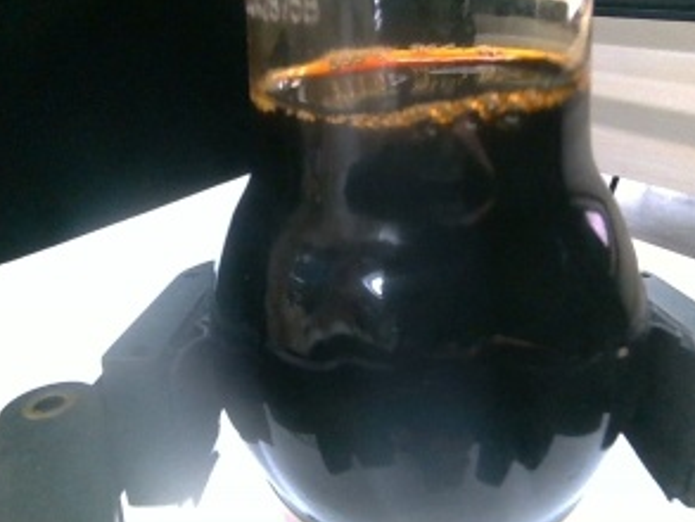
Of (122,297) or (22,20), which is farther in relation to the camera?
(22,20)

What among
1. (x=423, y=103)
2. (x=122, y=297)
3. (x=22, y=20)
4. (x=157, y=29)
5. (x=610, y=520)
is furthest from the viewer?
(x=157, y=29)

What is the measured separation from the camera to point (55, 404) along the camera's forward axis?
0.070 meters

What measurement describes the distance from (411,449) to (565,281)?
28 mm

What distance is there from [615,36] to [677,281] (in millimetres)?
1135

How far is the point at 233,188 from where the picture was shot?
1.663 feet

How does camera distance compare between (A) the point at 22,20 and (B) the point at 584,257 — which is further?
(A) the point at 22,20

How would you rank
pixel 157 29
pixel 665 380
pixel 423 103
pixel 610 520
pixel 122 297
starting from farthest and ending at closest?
pixel 157 29 → pixel 122 297 → pixel 610 520 → pixel 665 380 → pixel 423 103

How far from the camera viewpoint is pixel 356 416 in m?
0.062

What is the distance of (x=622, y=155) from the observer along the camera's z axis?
1350 mm

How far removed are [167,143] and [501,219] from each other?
74.5 centimetres

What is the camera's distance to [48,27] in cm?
61.2

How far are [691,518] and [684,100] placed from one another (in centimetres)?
127.9

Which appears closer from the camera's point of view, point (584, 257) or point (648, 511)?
point (584, 257)

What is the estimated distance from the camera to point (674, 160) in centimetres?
125.4

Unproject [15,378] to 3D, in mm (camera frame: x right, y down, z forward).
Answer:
(-192, 68, 302)

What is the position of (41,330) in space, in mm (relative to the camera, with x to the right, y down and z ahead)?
(-199, 46, 340)

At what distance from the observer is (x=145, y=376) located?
71 millimetres

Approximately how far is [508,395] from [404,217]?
0.025 metres

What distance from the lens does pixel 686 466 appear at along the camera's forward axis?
74mm

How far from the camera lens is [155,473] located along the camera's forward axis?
76 millimetres

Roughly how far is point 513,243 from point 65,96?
72.1cm

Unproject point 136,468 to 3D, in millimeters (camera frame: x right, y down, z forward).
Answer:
(-30, 30, 75)
